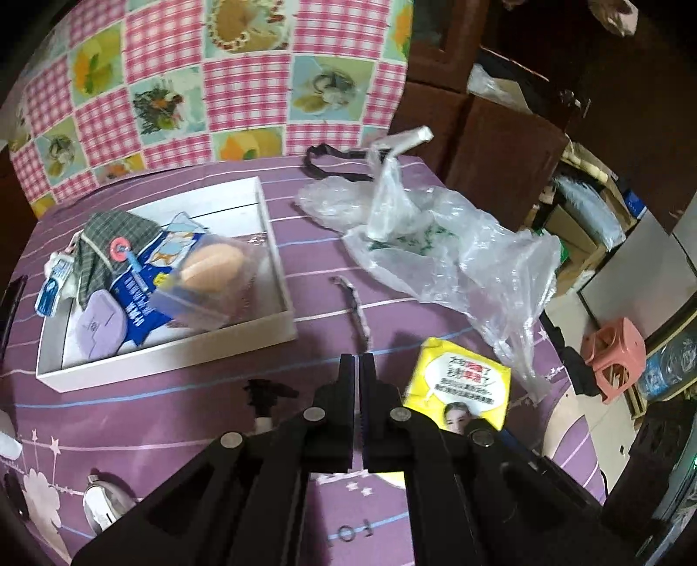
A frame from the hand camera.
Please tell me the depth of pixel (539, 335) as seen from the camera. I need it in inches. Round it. 9 in
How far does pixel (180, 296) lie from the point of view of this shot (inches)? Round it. 7 in
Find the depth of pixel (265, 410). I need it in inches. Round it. 6 in
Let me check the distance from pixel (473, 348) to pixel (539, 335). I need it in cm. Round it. 10 cm
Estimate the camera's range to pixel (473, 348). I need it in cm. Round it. 22 cm
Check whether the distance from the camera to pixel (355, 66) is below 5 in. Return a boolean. false
